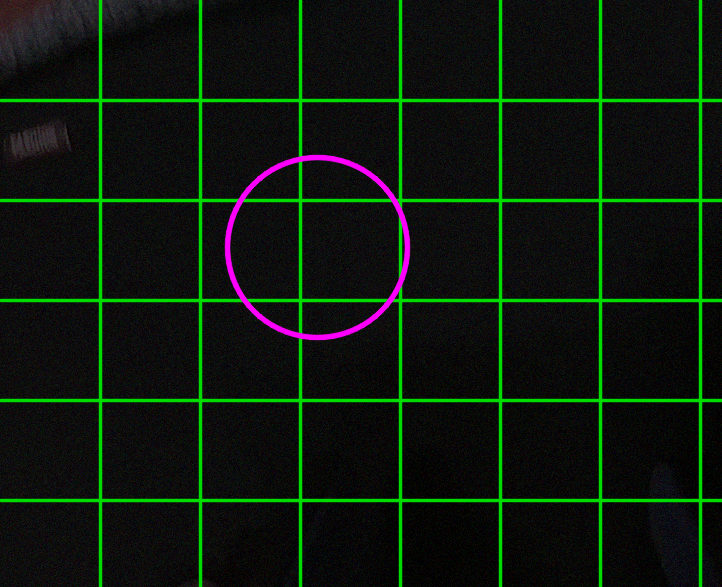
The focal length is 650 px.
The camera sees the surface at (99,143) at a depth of 16.7 cm.
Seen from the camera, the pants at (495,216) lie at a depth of 13.8 cm.
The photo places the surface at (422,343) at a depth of 13.8 cm.
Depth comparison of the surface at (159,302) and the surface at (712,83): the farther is the surface at (159,302).
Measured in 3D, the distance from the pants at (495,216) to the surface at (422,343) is 3.2 cm.
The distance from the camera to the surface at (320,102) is 15.8 cm.
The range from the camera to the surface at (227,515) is 14.2 cm.
